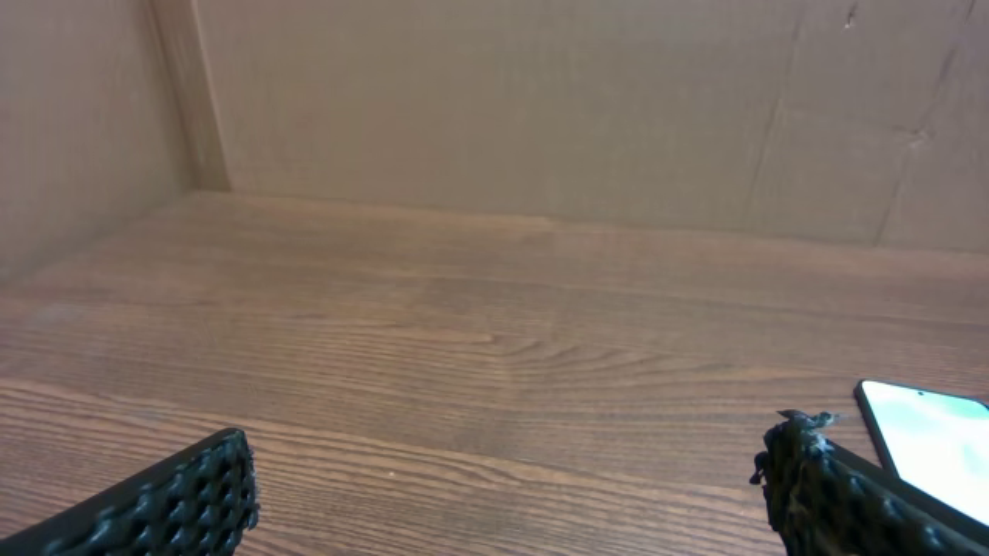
Operator check: the phone left or right of TCP? Tell me briefly. -> My answer: right.
Robot, how far forward along the gripper's axis is the phone from your fingertips, in mm? Tell me briefly. -> Around 172mm to go.
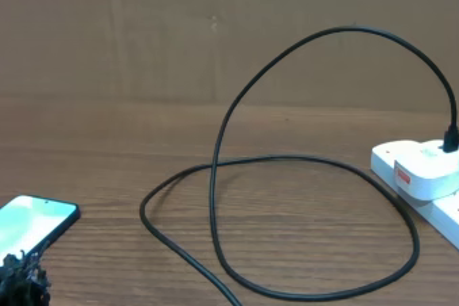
Operator check: the phone left or right of TCP? Tell me briefly. -> My answer: left.
Robot, how far forward along the gripper's axis is the phone from your fingertips, in mm? Tell me briefly. -> Around 242mm to go.
